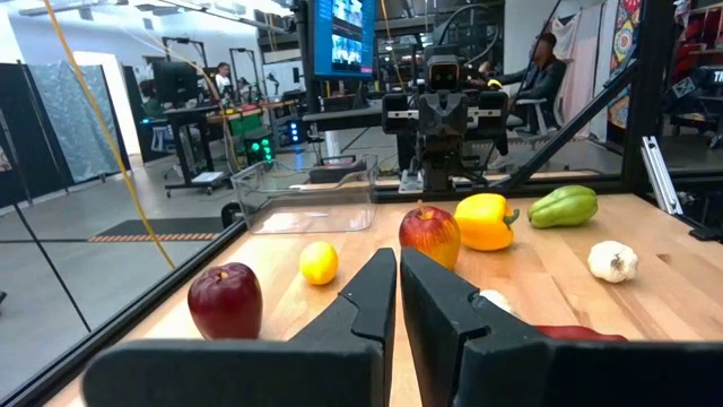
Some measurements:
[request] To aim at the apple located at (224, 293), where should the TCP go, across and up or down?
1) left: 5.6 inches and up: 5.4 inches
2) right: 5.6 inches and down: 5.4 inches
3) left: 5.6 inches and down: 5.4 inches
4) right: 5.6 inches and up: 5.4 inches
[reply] 3
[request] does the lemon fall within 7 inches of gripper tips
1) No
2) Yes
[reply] 1
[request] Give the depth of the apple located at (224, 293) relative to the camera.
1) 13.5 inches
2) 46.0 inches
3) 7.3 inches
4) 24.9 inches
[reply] 1
